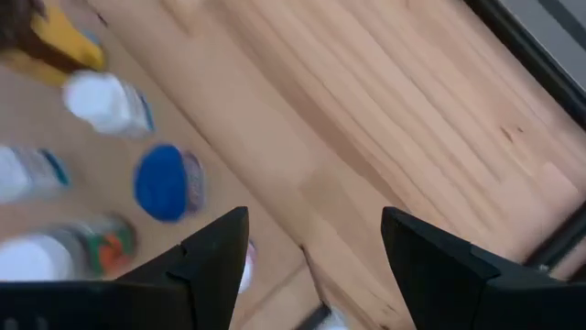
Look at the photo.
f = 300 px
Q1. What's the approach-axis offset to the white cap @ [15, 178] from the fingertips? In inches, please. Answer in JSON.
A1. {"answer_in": 5.9}

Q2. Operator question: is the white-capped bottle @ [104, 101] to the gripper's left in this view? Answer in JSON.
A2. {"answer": true}

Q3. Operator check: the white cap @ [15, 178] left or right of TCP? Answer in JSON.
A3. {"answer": "left"}

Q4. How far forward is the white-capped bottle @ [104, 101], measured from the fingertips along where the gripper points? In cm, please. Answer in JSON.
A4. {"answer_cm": 16.5}

